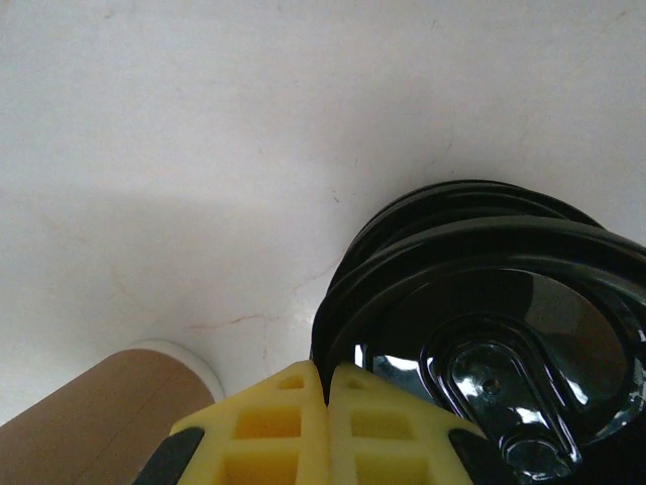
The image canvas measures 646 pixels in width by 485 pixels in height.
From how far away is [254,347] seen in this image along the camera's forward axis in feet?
0.59

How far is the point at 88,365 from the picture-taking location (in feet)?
0.66

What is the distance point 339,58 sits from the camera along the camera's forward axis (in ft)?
0.45

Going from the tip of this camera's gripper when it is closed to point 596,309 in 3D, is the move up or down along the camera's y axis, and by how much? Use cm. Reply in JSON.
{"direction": "up", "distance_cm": 1.9}

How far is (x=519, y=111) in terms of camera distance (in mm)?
134

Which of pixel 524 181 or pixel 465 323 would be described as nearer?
pixel 465 323

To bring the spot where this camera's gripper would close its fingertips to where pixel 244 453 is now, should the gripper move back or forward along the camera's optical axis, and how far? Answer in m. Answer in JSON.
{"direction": "back", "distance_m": 0.035}

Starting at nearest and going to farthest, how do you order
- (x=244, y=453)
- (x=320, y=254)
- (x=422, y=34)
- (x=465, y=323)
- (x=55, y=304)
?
(x=244, y=453) → (x=465, y=323) → (x=422, y=34) → (x=320, y=254) → (x=55, y=304)

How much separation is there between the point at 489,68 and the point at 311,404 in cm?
12.1

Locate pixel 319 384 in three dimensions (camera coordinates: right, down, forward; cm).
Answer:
(0.0, 2.9, 8.0)

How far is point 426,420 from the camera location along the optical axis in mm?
66

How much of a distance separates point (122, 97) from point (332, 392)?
0.14 metres

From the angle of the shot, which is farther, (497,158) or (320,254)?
(320,254)

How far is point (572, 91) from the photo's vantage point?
12.9cm

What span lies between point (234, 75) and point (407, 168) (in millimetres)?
72

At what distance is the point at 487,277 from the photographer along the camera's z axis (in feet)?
0.29

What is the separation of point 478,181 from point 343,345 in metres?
0.09

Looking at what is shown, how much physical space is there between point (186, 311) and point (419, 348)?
4.71 inches

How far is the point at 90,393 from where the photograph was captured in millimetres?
144

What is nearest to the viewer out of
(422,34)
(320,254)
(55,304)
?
(422,34)

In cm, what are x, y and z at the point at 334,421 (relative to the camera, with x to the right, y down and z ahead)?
(0.2, 3.0, 6.6)

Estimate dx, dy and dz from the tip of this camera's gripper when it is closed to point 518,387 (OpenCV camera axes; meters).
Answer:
(0.047, 0.002, 0.002)

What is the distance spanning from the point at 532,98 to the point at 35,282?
0.749 ft

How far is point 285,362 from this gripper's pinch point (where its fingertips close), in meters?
0.09

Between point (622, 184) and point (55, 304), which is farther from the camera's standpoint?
point (55, 304)

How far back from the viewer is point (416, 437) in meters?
0.06

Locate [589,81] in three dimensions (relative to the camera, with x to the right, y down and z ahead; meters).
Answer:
(0.088, -0.052, 0.128)
